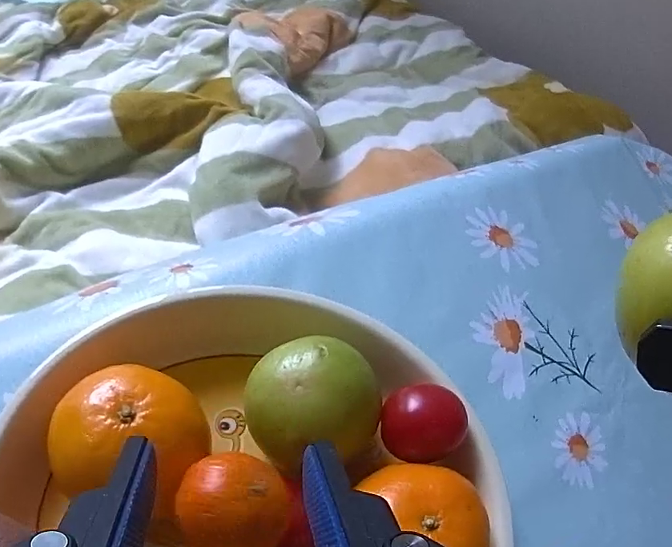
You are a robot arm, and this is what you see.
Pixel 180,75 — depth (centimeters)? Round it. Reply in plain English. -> Looking through the camera, pixel 180,75 is about 70 cm away.
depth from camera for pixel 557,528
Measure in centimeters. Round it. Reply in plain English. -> Seen from the camera, pixel 557,528 lies at a depth of 20 cm.
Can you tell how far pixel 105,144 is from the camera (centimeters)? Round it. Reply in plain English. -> Pixel 105,144 appears at a camera distance of 53 cm.
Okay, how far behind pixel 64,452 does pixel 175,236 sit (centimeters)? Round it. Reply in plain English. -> Subtracting the depth of pixel 64,452 from that of pixel 175,236 gives 34 cm.
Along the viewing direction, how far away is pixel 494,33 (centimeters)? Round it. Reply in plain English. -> From the viewpoint of this photo, pixel 494,33 is 106 cm away.
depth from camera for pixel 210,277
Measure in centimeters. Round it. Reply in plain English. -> The camera is separated from pixel 210,277 by 25 cm.
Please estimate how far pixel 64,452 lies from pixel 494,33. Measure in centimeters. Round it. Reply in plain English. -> Pixel 494,33 lies at a distance from pixel 64,452 of about 122 cm.
